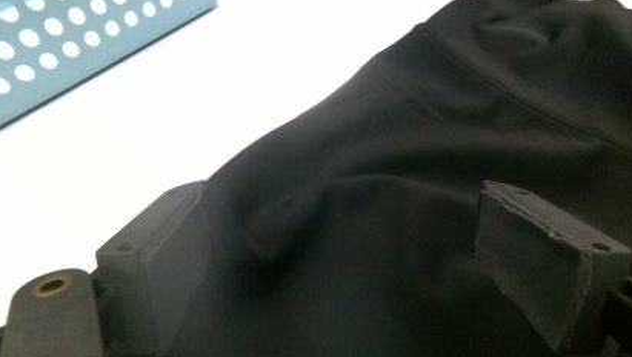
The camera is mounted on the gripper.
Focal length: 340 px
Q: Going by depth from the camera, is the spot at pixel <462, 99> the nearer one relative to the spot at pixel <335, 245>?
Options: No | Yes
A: No
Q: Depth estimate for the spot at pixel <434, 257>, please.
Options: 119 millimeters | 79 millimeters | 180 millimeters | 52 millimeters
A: 119 millimeters
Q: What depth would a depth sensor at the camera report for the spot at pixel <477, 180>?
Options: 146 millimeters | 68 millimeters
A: 146 millimeters
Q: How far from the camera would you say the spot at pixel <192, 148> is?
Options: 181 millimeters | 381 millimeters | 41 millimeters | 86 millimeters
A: 181 millimeters
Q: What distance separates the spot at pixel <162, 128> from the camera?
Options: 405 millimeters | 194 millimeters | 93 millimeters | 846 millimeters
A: 194 millimeters
